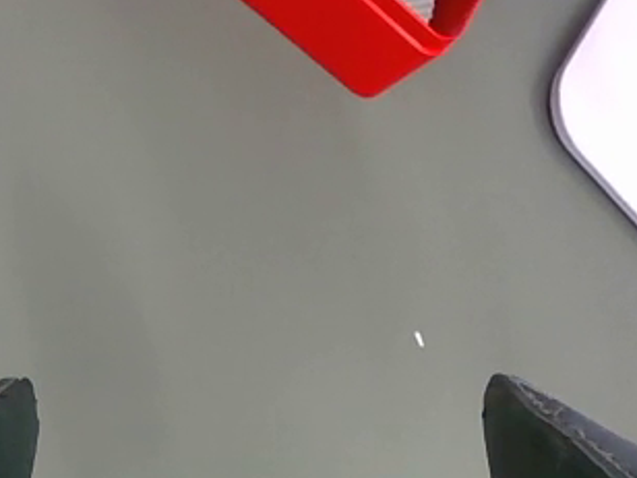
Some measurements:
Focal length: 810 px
Compute the depth of the point at [73, 50] in camera coordinates. (in inches) Digits only.
13.4
Which lies at a shorter distance from the camera: the point at [600, 30] or the point at [201, 288]?
point at [201, 288]
distance from camera to the point at [633, 375]? (in inches) Digits only.
18.2
Tell me how far into the scene the point at [607, 110] sits, measured from the camera. (in inches) Digits only.
19.1
